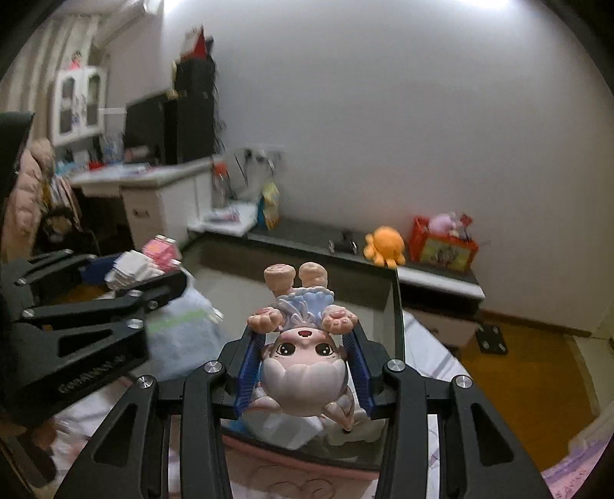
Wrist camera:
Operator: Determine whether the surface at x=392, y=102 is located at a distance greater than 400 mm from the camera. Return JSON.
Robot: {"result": true}
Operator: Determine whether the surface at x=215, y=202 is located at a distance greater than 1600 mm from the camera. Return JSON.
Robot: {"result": false}
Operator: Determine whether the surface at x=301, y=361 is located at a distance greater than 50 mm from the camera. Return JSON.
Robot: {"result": true}
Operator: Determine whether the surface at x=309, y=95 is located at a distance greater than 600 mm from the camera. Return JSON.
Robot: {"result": true}
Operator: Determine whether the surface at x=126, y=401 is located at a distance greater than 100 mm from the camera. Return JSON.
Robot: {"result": false}
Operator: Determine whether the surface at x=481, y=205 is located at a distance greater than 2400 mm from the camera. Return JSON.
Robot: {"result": false}
